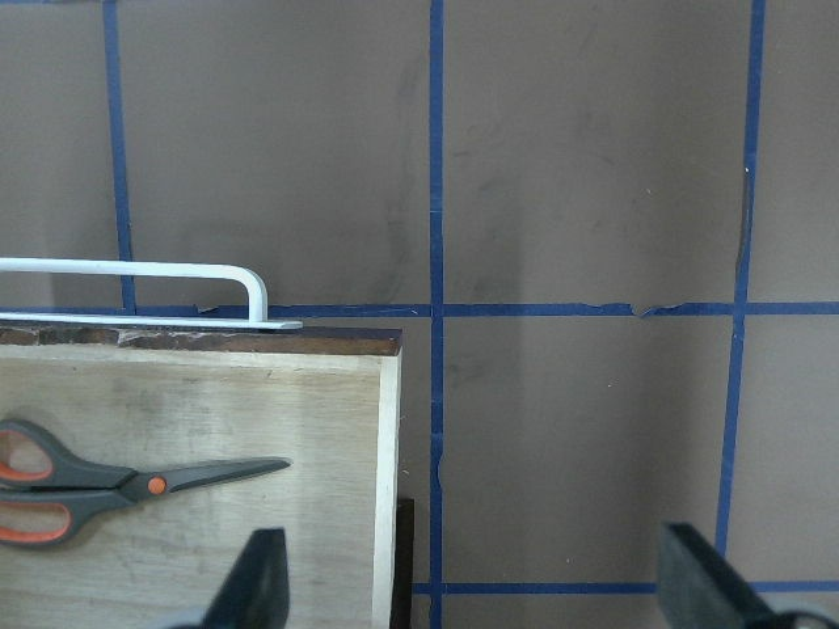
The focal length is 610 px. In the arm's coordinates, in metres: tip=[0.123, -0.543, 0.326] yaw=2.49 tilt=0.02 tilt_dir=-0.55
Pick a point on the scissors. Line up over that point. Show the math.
Scissors: pixel (74, 488)
Where the gripper would land: (446, 348)
Error right in the image ≈ -0.224 m
Error up in the image ≈ -0.060 m
Image right, in the arm's axes = (cos(yaw), sin(yaw)) = (cos(2.49), sin(2.49)) = (-0.795, 0.606)
Image up, in the arm's axes = (-sin(yaw), cos(yaw)) = (-0.606, -0.795)
Move = error right × image right + error up × image up = -0.224 × (-0.795, 0.606) + (-0.060) × (-0.606, -0.795) = (0.214, -0.088) m
Goal = tip + move = (0.123, -0.543) + (0.214, -0.088) = (0.337, -0.631) m
Distance to move = √(0.214² + (-0.088)²) = 0.231 m
Lined up before the move (within 0.02 m)? 0.231 ≥ 0.02, so no
